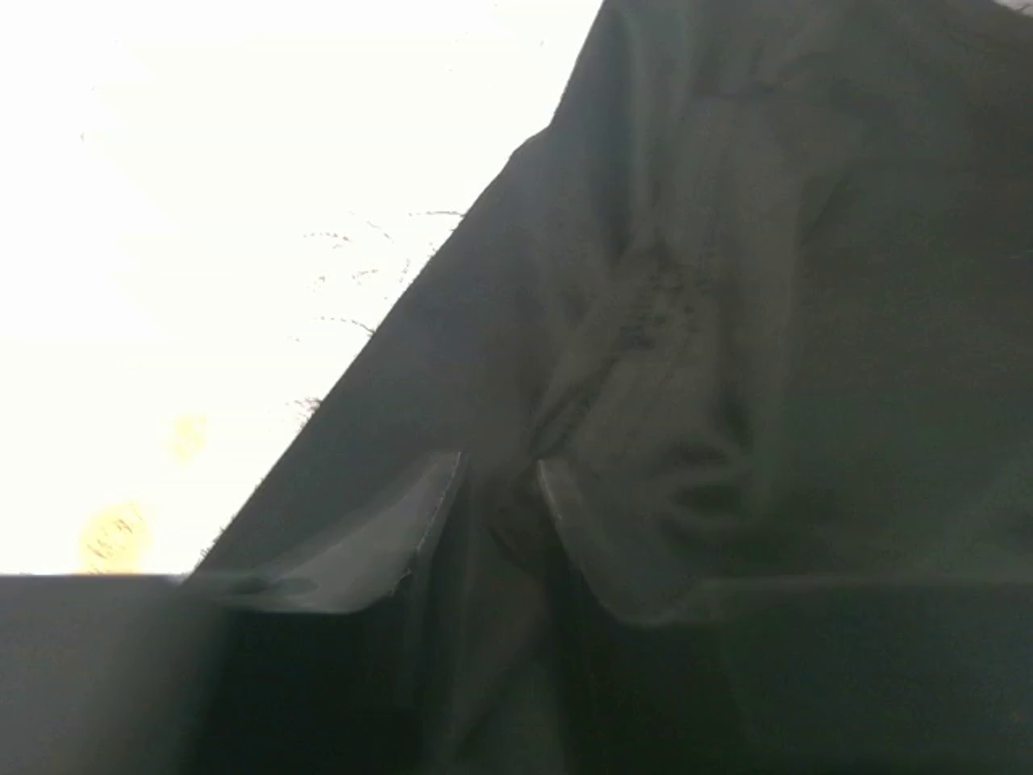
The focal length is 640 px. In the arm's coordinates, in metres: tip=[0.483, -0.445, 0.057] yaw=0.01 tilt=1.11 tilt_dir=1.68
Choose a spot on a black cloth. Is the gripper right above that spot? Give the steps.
Black cloth: pixel (733, 294)
Where the gripper would land: (510, 476)
Error right in the image ≈ 0.058 m
Error up in the image ≈ 0.044 m
Image right, in the arm's axes = (cos(yaw), sin(yaw)) = (cos(0.01), sin(0.01)) = (1.000, 0.010)
Image up, in the arm's axes = (-sin(yaw), cos(yaw)) = (-0.010, 1.000)
Move = error right × image right + error up × image up = 0.058 × (1.000, 0.010) + 0.044 × (-0.010, 1.000) = (0.058, 0.045) m
Target = tip + move = (0.483, -0.445) + (0.058, 0.045) = (0.541, -0.400) m
Length of the move = √(0.058² + 0.045²) = 0.073 m
Lined up (within 0.02 m)? 0.073 ≥ 0.02, so no
